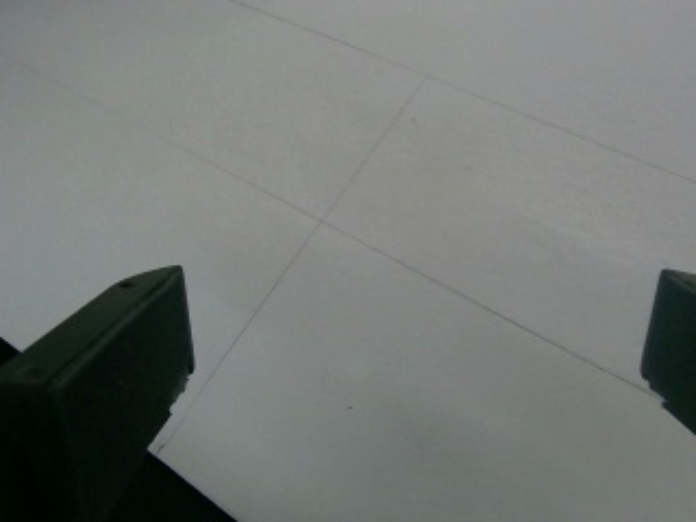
- distance from camera to the surface at <209, 320>?
- 0.192m or so.
- If I'm looking through this camera, how far away is the surface at <466, 501>?
- Looks like 0.156m.
- distance from the surface at <272, 455> to the surface at <466, 501>?
- About 0.069m apart.
- What's the z-distance of the surface at <657, 403> from the camera?
- 0.160m, roughly.
- If I'm looking through this camera, how far away is the surface at <303, 205>?
- It's roughly 0.209m from the lens.
- how far the surface at <72, 218> from the surface at <209, 320>
- Roughly 0.086m in a straight line.
- Is it the surface at <72, 218> or the surface at <272, 455> that's farther from the camera?
- I'd go with the surface at <72, 218>.
- Measure the surface at <657, 403> to the surface at <303, 205>, straight line.
- Best guess: 0.156m.
